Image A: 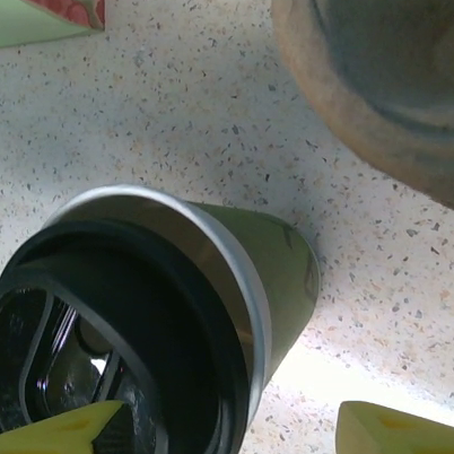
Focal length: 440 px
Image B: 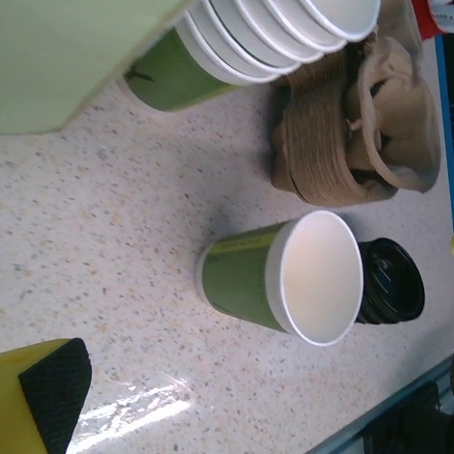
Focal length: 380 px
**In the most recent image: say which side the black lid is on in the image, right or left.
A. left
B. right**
B

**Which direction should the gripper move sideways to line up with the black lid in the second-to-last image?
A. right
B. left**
B

